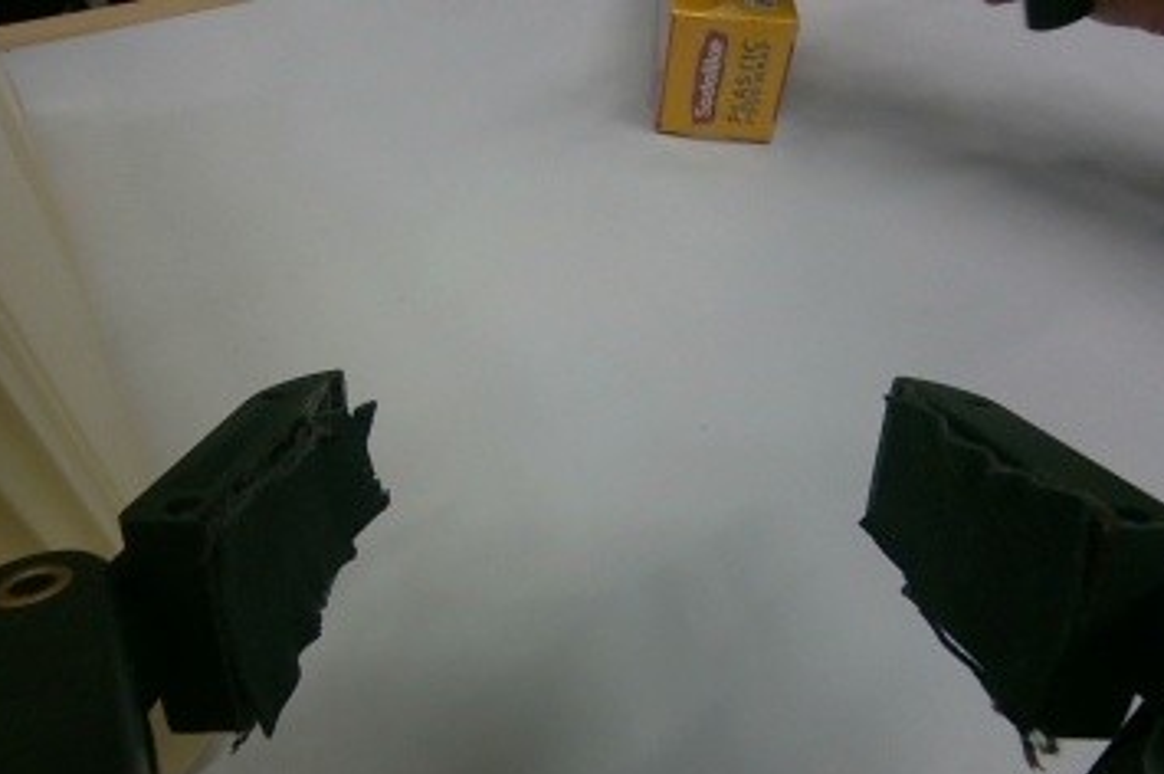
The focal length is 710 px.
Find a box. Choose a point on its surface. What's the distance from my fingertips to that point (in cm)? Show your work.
Where the fingertips would meet: pixel (608, 441), depth ~ 11.4 cm
Box: pixel (722, 37), depth ~ 29.1 cm
Ahead = object depth - fingertip depth = 29.1 - 11.4 = 17.7 cm
Right of the fingertips ~ 6.2 cm
Down from the fingertips ~ -15.4 cm
Total distance = sqrt(ahead**2 + right**2 + down**2) = sqrt(17.7**2 + 6.2**2 + (-15.4)**2) = 24.3 cm
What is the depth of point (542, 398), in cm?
21.6
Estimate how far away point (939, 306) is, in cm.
24.9
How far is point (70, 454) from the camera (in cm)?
9.6
